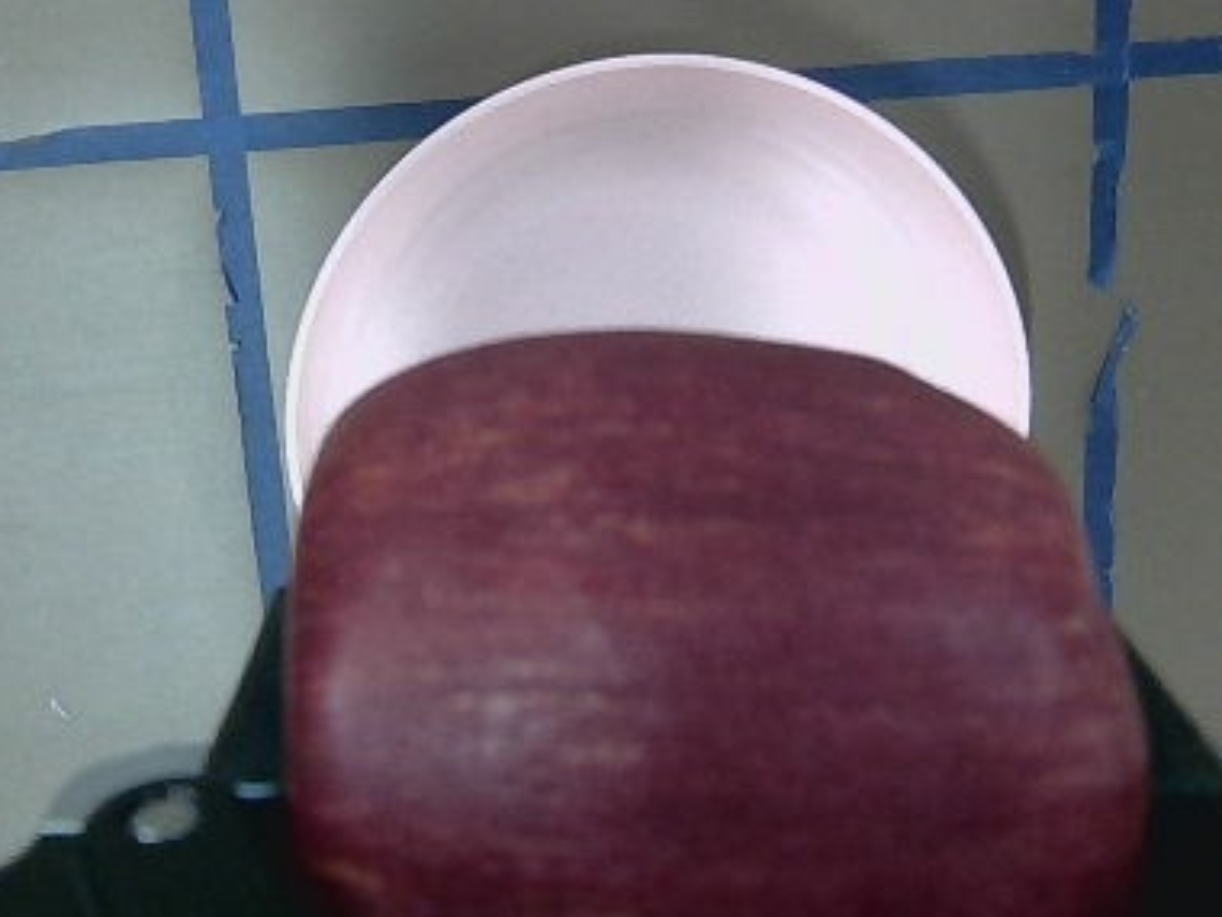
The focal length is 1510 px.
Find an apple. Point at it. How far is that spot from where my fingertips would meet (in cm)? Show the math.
Where the fingertips would meet: at (684, 659), depth ≈ 15.9 cm
Apple: at (718, 725), depth ≈ 11.6 cm
Ahead = object depth - fingertip depth = 11.6 - 15.9 = -4.3 cm
Right of the fingertips ≈ 0.0 cm
Down from the fingertips ≈ -0.5 cm
Distance = √(ahead² + right² + down²) = √((-4.3)² + 0.0² + (-0.5)²) = 4.3 cm
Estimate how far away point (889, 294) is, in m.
0.411
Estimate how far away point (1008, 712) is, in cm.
11.9
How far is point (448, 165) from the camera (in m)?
0.381
